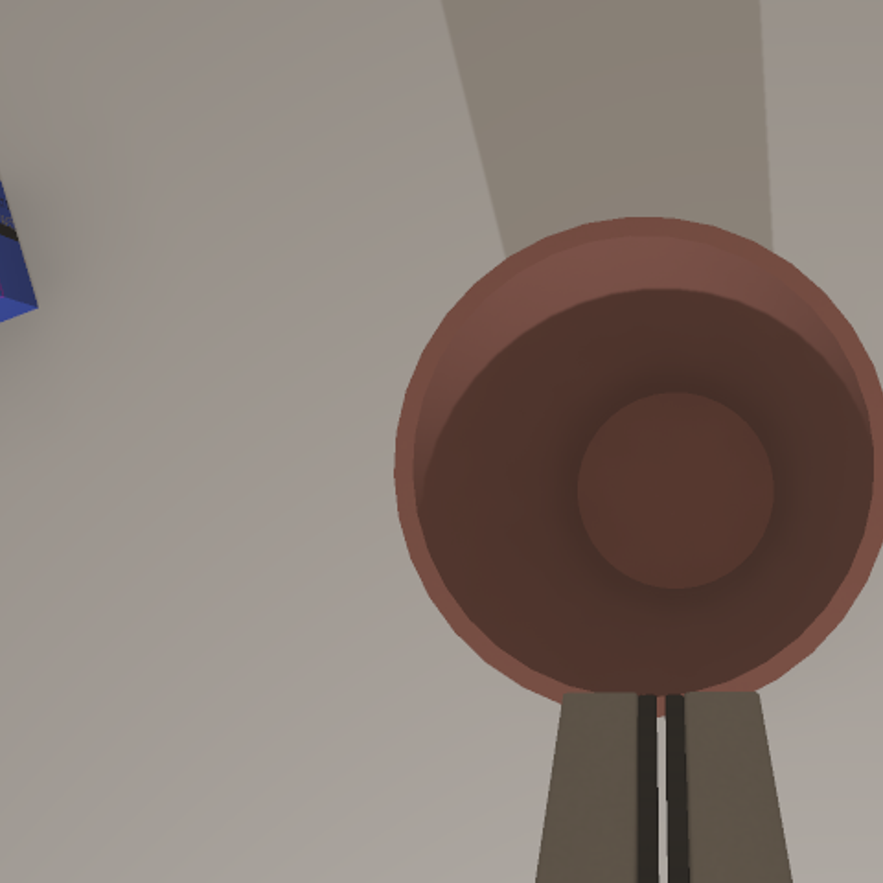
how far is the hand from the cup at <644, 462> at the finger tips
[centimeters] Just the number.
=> 15.4
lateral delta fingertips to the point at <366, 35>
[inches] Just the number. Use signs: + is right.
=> -2.9
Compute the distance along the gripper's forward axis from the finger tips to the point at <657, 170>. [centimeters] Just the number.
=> 19.0
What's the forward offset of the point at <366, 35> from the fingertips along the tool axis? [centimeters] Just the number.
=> 22.0
